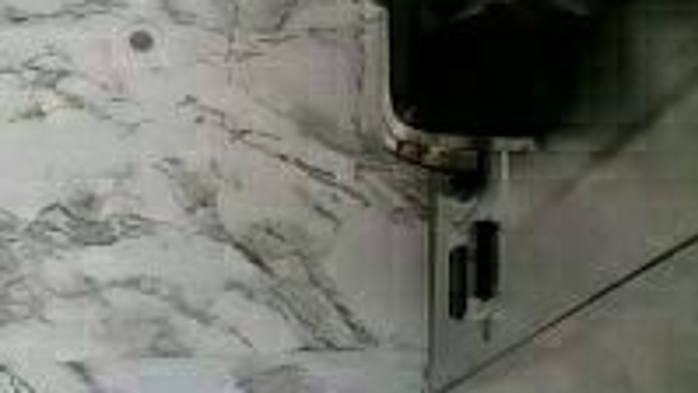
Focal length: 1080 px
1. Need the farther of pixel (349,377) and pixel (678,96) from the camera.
pixel (349,377)
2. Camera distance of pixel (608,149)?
about 16.9 cm
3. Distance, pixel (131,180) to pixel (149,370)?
about 4.9 cm
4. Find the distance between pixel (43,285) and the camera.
about 25.8 cm
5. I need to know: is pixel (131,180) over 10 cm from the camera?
yep
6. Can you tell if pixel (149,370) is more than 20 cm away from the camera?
yep
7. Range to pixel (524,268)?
about 19.6 cm
